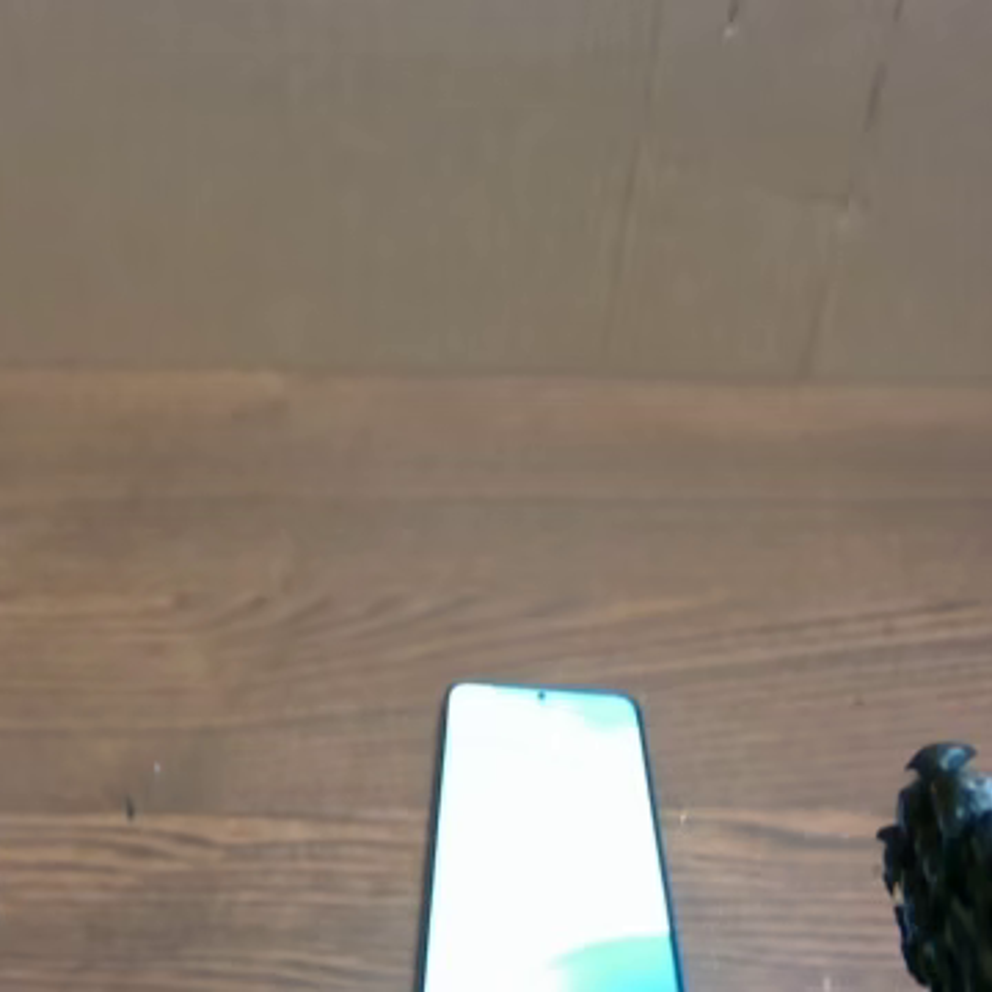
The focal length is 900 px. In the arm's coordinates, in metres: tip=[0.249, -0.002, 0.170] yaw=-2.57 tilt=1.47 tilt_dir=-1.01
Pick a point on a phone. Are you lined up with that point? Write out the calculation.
Phone: pixel (552, 921)
Where the gripper would land if lowered straight down: below the picture
Error right in the picture ≈ 0.052 m
Error up in the picture ≈ 0.100 m
Picture right, in the arm's axes = (cos(yaw), sin(yaw)) = (cos(-2.57), sin(-2.57)) = (-0.841, -0.541)
Picture up, in the arm's axes = (-sin(yaw), cos(yaw)) = (0.541, -0.841)
Move = error right × picture right + error up × picture up = 0.052 × (-0.841, -0.541) + 0.100 × (0.541, -0.841) = (0.010, -0.112) m
Goal = tip + move = (0.249, -0.002) + (0.010, -0.112) = (0.259, -0.114) m
Distance to move = √(0.010² + (-0.112)²) = 0.112 m
Lined up (within 0.02 m)? 0.112 ≥ 0.02, so no
